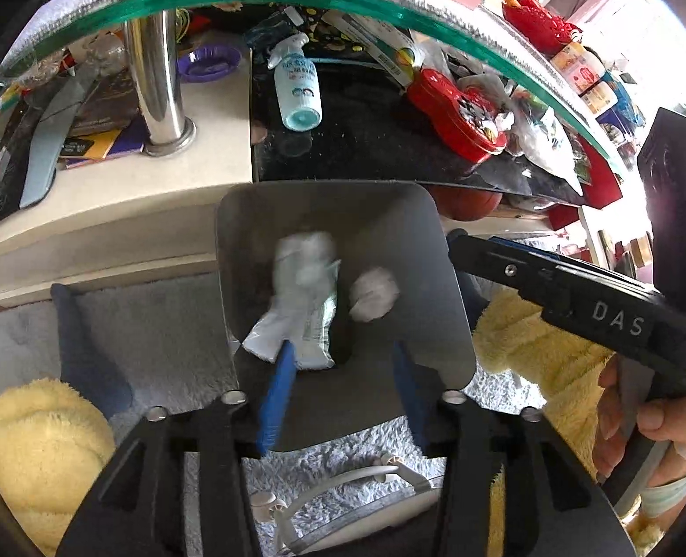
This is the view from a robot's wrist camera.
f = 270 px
Of the two, the spot at <427, 329> and the spot at <259, 392>, the farther is the spot at <427, 329>.
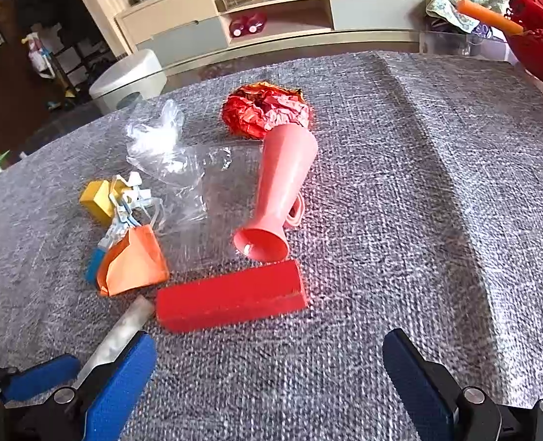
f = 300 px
Of the two, the spot at <512, 364> and the spot at <99, 40>, the farther is the spot at <99, 40>.
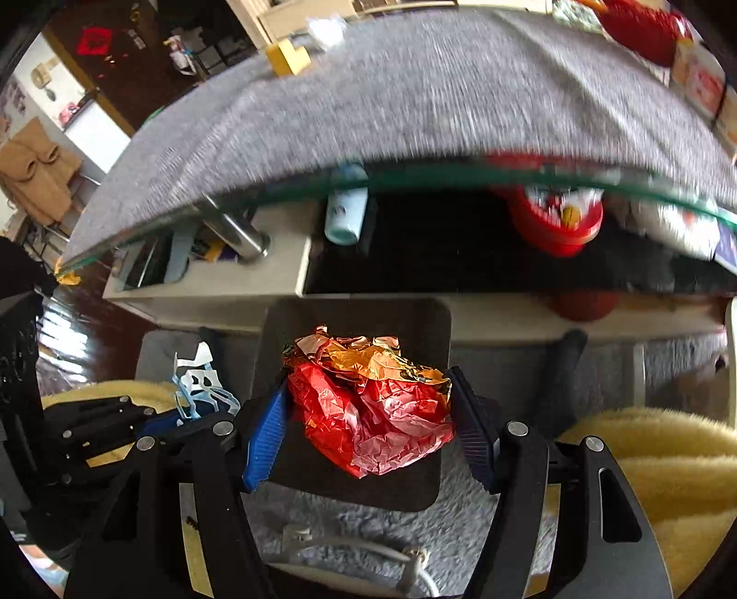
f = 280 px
Of the two, the spot at <579, 366> and the spot at <240, 176>, the farther is the spot at <579, 366>.
